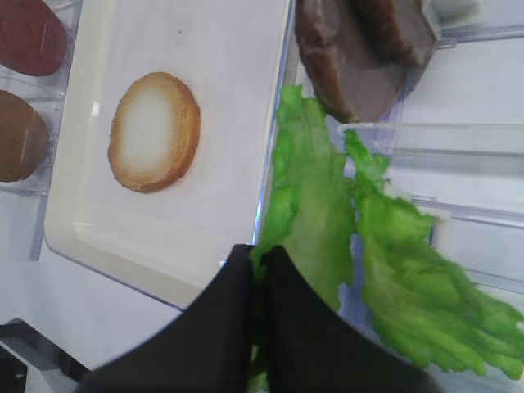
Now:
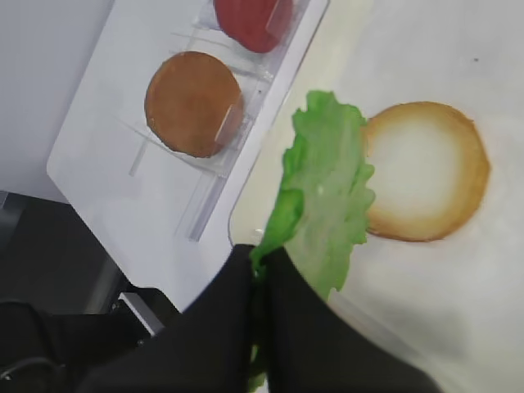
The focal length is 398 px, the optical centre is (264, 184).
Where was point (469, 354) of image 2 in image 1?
[212, 254]
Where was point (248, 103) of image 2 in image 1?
[51, 123]
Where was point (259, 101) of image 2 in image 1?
[58, 118]
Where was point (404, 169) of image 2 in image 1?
[145, 130]
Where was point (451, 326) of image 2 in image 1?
[199, 239]
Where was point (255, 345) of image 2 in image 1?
on the gripper
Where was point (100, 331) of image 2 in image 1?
out of view
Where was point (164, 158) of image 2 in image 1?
[2, 198]
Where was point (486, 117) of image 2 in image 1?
[191, 73]
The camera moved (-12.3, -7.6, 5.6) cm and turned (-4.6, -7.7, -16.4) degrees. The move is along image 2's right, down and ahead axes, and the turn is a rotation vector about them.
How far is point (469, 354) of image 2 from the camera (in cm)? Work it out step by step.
Same point in image 1: (212, 254)
Lens distortion: small
With the camera's turn undone = (212, 254) rotated by (4.6, 7.7, 16.4) degrees = (253, 212)
Shift in x = 253 − 469 = -216 px
Pixels from centre = 253 − 264 = -11 px
Depth = (focal length × move right − pixels from centre × move ahead) / shift = (398 × (-12.3) − (-11) × 5.6) / (-216) = (-4895.4 − (-61.6)) / (-216) = -4833.8 / (-216) = 22.4 cm
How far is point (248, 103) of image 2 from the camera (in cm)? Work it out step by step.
Same point in image 1: (51, 123)
Lens distortion: small
With the camera's turn undone = (51, 123) rotated by (4.6, 7.7, 16.4) degrees = (140, 46)
Shift in x = 140 − 248 = -108 px
Pixels from centre = 140 − 264 = -124 px
Depth = (focal length × move right − pixels from centre × move ahead) / shift = (398 × (-12.3) − (-124) × 5.6) / (-108) = (-4895.4 − (-694.4)) / (-108) = -4201 / (-108) = 38.9 cm
